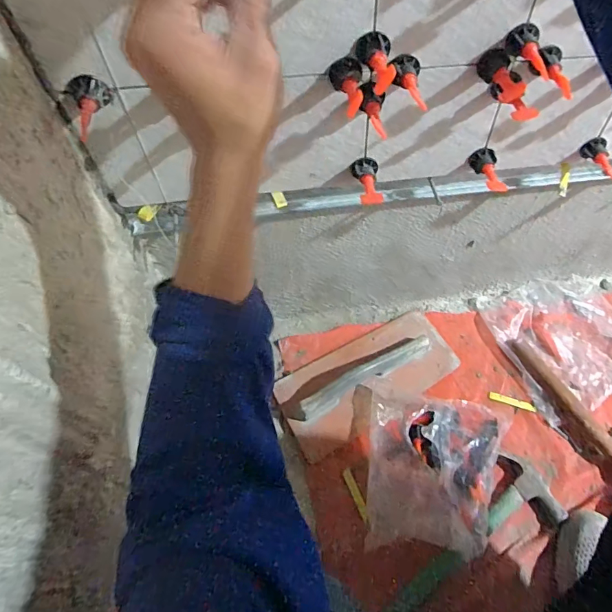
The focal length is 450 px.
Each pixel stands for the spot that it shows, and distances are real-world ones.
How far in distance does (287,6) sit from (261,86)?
0.181 meters

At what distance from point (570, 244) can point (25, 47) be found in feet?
2.632

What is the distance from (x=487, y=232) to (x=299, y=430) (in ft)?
1.469

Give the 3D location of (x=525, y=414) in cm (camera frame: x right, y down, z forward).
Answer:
(38.4, 18.6, 76.8)

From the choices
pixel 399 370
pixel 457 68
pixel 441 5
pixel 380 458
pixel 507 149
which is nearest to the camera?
pixel 441 5

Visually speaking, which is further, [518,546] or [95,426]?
[518,546]

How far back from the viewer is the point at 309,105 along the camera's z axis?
436mm

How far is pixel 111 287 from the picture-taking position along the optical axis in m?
0.500

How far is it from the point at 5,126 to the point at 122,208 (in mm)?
207

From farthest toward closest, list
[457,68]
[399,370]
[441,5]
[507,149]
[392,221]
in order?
1. [399,370]
2. [392,221]
3. [507,149]
4. [457,68]
5. [441,5]

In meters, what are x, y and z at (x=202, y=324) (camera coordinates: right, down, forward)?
(-0.071, 0.011, 0.331)

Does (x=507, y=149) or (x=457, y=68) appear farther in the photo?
(x=507, y=149)

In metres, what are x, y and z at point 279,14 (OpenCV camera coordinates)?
(-0.021, -0.243, 0.357)

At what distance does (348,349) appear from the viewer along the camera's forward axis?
833mm

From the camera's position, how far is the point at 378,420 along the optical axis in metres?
0.747

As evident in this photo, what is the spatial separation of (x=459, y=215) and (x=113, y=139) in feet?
1.544

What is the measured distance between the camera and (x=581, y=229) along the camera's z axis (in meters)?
0.713

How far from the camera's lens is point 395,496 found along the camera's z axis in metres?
0.692

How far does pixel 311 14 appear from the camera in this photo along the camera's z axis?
0.360 meters

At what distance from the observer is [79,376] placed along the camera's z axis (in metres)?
0.418

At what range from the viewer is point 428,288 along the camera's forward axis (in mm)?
831

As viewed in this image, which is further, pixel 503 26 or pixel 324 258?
pixel 324 258

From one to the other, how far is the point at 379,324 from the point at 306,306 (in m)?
0.141
